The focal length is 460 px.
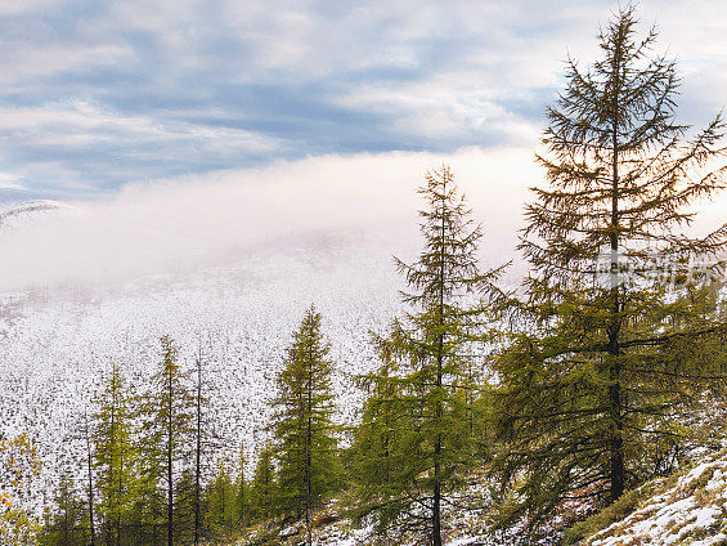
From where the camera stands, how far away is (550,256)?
1048cm

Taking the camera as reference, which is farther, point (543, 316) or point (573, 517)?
point (573, 517)

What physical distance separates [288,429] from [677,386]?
67.0 ft

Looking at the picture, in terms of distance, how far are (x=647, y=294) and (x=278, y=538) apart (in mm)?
31703

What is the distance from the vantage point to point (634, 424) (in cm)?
1019

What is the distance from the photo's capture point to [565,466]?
11.0 metres

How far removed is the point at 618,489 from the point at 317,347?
16.5 m

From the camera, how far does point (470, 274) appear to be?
15196 millimetres

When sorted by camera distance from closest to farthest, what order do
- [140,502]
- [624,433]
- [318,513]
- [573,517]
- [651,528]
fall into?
[651,528] → [624,433] → [573,517] → [140,502] → [318,513]

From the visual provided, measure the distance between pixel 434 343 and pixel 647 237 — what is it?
7.31 m

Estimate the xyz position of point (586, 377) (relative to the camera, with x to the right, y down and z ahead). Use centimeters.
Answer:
(473, 224, 976)

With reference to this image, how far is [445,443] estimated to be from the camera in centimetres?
1528

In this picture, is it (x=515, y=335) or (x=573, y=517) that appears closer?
(x=515, y=335)

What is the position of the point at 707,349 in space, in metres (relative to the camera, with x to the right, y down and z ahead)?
(7.10, 1.59, 9.47)

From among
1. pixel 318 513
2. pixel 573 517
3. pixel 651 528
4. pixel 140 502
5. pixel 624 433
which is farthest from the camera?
pixel 318 513

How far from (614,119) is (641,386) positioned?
6.03m

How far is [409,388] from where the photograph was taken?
621 inches

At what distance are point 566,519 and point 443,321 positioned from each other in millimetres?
6865

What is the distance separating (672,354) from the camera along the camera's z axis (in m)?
9.65

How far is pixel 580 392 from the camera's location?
34.0ft

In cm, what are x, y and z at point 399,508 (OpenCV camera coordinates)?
(124, 811, 1593)

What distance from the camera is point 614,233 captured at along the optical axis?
10.1 metres

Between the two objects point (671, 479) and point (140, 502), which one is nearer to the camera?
point (671, 479)
